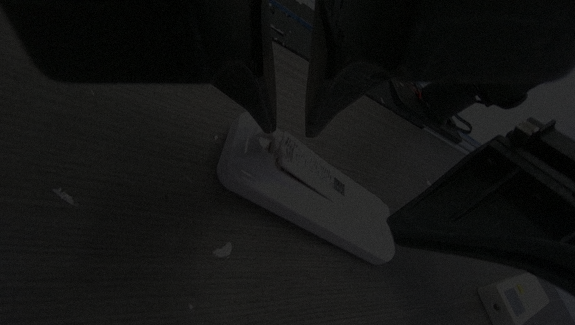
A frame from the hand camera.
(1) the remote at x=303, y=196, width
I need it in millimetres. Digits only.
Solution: 41
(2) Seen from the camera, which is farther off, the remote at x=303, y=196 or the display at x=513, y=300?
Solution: display
